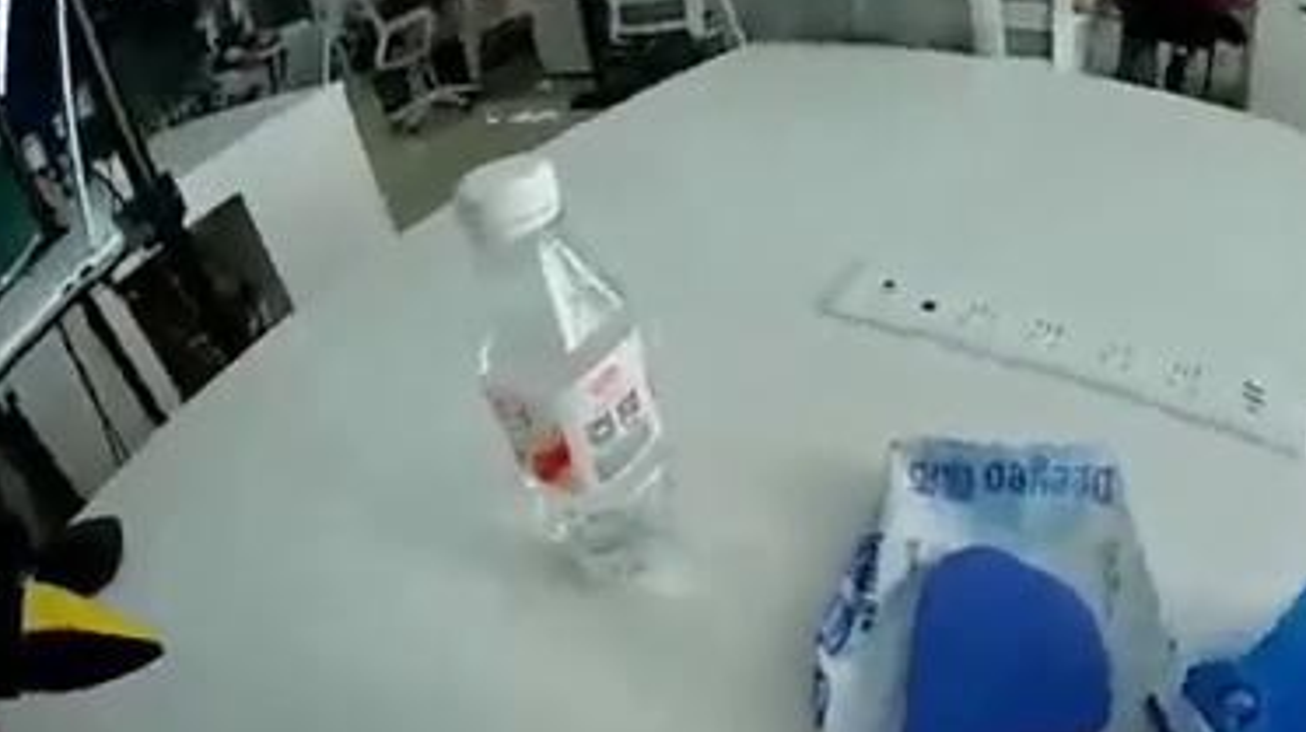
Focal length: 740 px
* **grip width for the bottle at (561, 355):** 2.4 inches
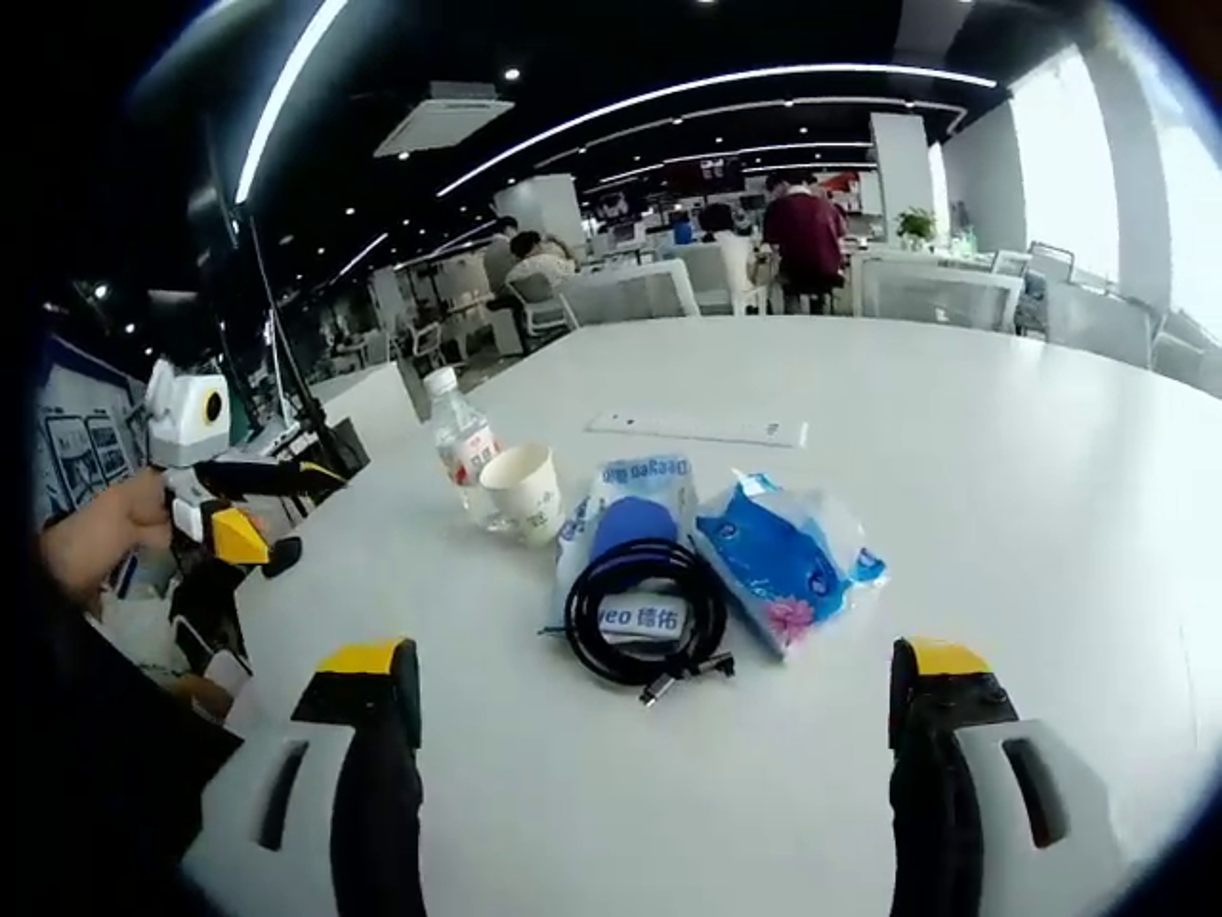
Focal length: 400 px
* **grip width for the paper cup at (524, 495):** 2.5 inches
